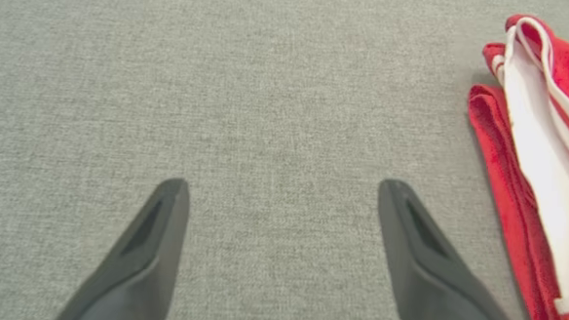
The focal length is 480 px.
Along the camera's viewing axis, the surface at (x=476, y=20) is 30.2 cm out.
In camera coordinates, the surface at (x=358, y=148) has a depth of 20.8 cm.
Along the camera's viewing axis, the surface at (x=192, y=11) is 27.8 cm out.
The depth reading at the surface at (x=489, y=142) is 21.1 cm.
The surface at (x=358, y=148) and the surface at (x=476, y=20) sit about 15.3 cm from each other.
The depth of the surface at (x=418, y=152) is 21.0 cm.
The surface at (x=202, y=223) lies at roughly 17.6 cm from the camera.
